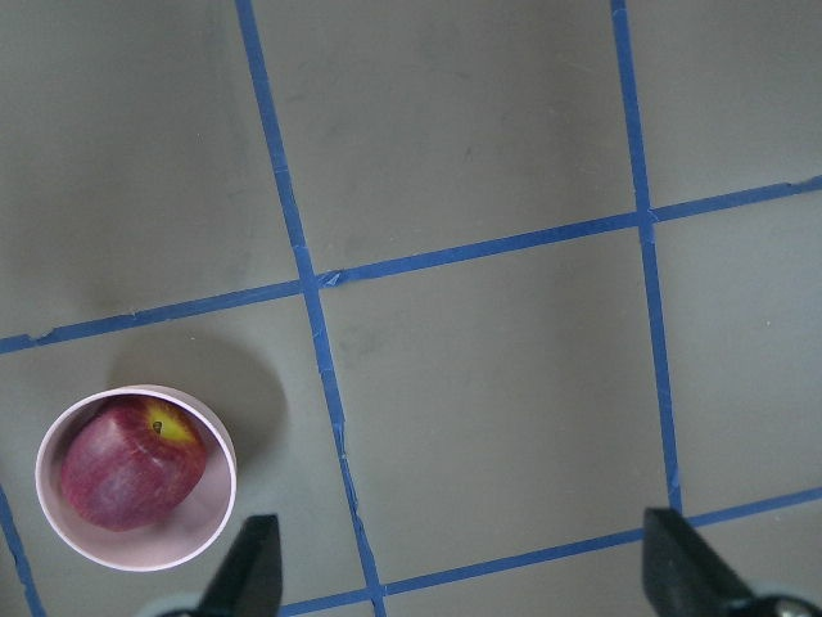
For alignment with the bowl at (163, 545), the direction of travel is left.
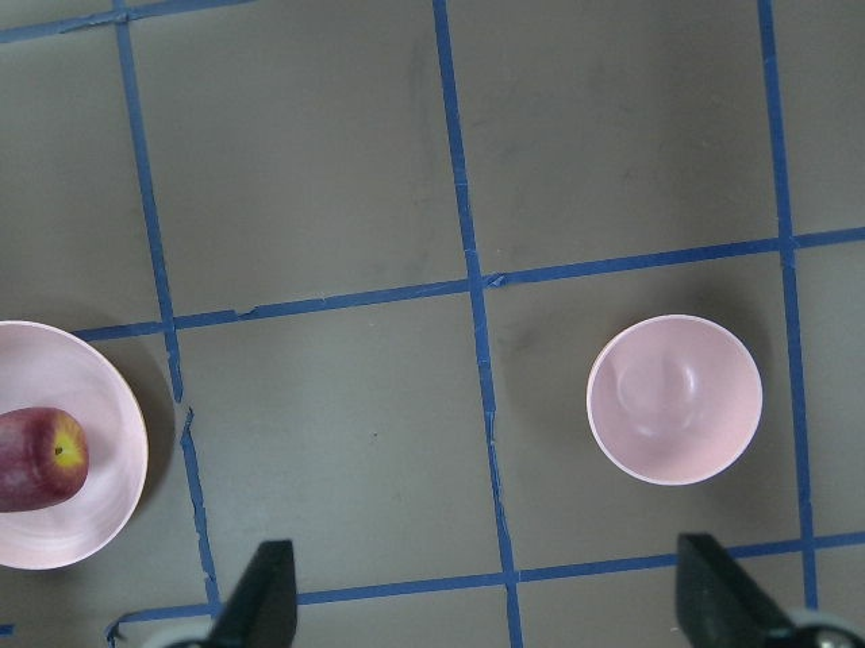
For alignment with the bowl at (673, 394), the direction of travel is right.
